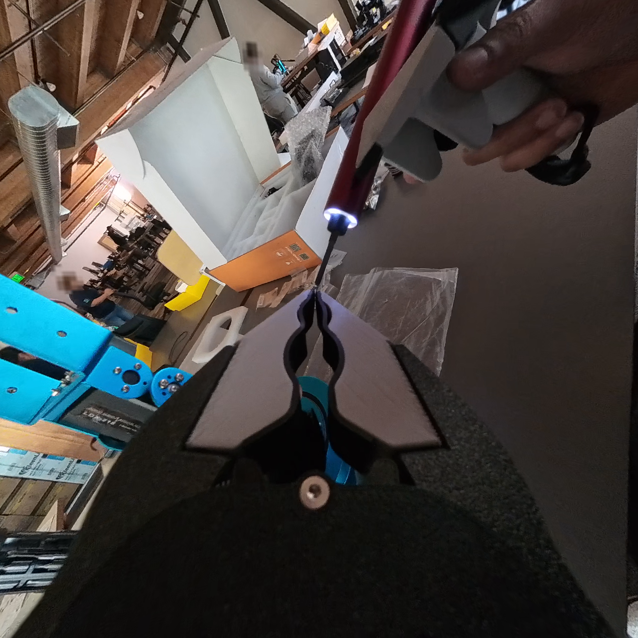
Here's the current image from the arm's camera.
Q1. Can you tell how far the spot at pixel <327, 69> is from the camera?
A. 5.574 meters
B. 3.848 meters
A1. B.

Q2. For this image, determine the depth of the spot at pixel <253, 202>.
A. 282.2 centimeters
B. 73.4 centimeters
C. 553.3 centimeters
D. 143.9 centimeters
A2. B.

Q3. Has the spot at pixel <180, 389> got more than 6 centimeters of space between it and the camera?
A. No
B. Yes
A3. B.

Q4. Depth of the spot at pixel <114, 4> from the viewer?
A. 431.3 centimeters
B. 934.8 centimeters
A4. A.

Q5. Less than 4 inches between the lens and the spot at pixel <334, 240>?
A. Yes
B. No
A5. B.

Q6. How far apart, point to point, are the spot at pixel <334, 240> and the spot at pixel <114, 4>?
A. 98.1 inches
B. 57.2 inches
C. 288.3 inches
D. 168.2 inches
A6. C.

